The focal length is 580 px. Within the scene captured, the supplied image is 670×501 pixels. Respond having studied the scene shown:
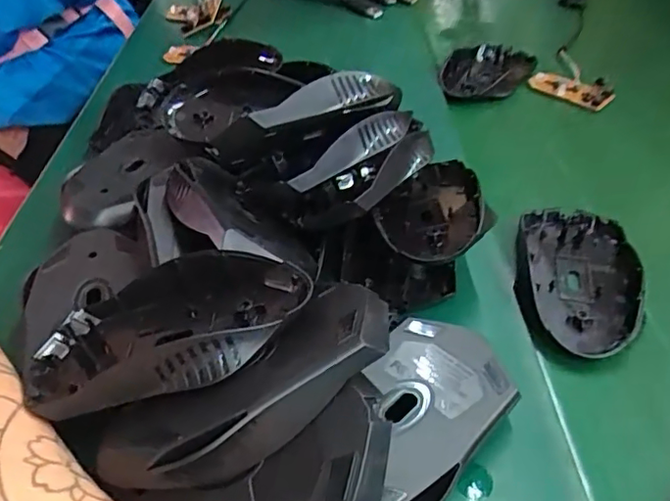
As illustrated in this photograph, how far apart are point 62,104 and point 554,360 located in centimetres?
72.8

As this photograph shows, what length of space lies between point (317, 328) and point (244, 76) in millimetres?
227

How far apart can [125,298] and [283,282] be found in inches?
2.95

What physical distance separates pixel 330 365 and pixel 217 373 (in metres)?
0.041

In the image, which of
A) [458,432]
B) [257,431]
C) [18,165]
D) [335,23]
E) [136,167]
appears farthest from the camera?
[18,165]

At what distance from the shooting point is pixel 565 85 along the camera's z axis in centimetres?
49.4

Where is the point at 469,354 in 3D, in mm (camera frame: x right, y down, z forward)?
(58, 45, 249)

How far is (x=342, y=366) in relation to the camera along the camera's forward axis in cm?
19.5

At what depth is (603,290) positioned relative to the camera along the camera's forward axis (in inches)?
12.67

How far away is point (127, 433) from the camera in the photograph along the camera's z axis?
19.9 cm

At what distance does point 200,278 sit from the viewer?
0.813ft

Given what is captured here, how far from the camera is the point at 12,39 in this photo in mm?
737

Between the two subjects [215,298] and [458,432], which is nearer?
[458,432]

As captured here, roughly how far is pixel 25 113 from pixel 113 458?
0.705 metres

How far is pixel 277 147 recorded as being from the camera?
0.298 metres

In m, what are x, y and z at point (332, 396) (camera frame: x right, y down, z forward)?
(-0.001, 0.050, 0.197)

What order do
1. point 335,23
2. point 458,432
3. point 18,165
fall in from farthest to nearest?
1. point 18,165
2. point 335,23
3. point 458,432

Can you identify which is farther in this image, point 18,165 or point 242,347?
point 18,165

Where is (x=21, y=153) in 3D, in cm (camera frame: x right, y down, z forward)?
(-41.1, -12.7, 75.7)

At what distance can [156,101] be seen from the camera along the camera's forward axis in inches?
17.35

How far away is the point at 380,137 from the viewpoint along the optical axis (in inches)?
12.05

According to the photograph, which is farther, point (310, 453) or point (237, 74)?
point (237, 74)

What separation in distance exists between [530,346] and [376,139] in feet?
0.431
